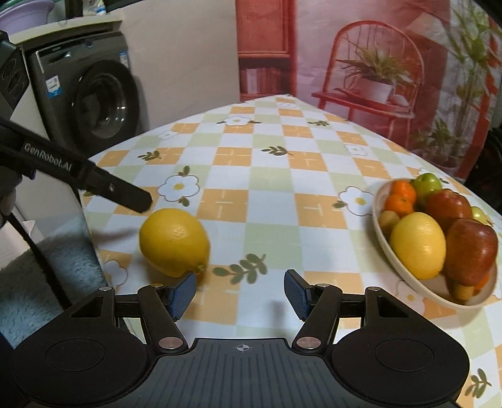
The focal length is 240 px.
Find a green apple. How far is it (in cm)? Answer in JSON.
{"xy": [426, 185], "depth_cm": 22.1}
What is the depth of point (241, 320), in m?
0.17
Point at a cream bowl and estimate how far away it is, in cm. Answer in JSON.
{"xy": [417, 288], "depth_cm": 15.5}
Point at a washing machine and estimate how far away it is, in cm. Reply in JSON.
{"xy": [100, 100], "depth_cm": 92.1}
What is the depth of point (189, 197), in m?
0.28
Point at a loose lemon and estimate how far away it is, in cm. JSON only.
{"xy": [174, 241], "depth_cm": 16.8}
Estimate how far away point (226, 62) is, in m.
0.96
